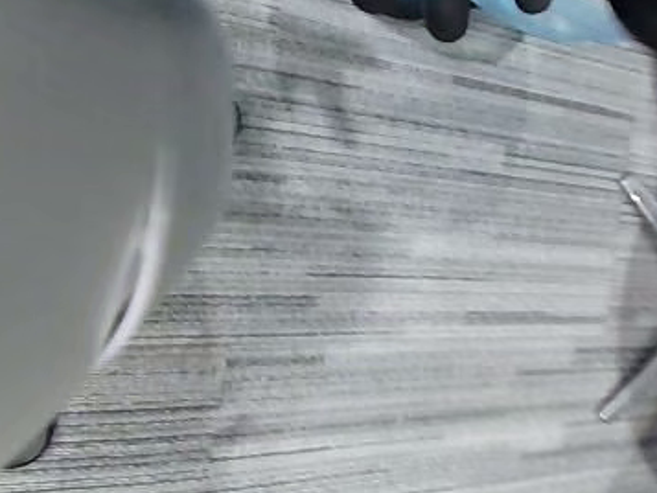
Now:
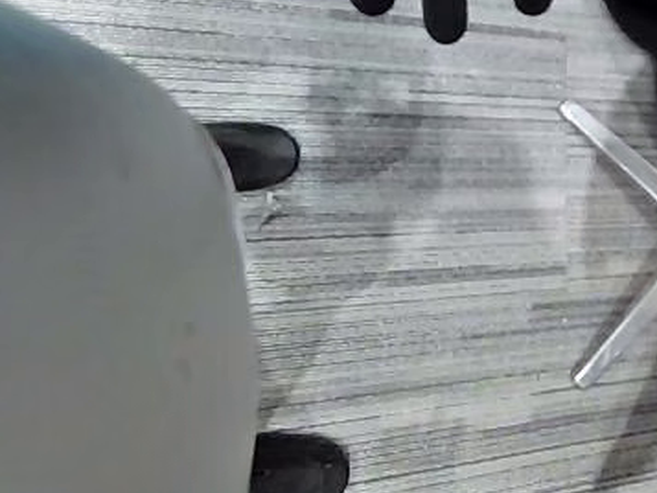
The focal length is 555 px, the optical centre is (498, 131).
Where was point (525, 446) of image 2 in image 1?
[553, 468]
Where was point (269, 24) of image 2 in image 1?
[402, 84]
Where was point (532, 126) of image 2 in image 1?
[596, 193]
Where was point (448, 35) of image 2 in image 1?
on the gripper
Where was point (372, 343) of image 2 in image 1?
[446, 372]
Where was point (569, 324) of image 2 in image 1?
[601, 367]
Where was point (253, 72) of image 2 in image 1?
[384, 126]
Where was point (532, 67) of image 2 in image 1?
[604, 141]
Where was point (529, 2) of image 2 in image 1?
on the gripper
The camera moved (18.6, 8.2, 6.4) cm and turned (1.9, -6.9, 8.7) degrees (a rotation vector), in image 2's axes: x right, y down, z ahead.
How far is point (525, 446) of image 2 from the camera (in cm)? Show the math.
Match in image 1: (553, 468)
Lens distortion: small
Corrected for the turn = (553, 468) rotated by (-1.9, 6.9, -8.7) degrees = (678, 485)
Parallax in x = 678 - 525 = 153 px
Pixels from centre = 678 - 498 = 180 px
Depth = (focal length * move right - pixels from centre * move ahead) / parallax = (555 * 18.6 - 180 * 6.4) / 153 = (10323 - 1152) / 153 = 9171 / 153 = 59.9 cm
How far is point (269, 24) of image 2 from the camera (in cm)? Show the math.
Match in image 1: (402, 84)
Lens distortion: small
Corrected for the turn = (402, 84) rotated by (-1.9, 6.9, -8.7) degrees = (465, 113)
Parallax in x = 465 - 269 = 196 px
Pixels from centre = 465 - 498 = -33 px
Depth = (focal length * move right - pixels from centre * move ahead) / parallax = (555 * 18.6 - (-33) * 6.4) / 196 = (10323 - (-211.2)) / 196 = 10534.2 / 196 = 53.7 cm
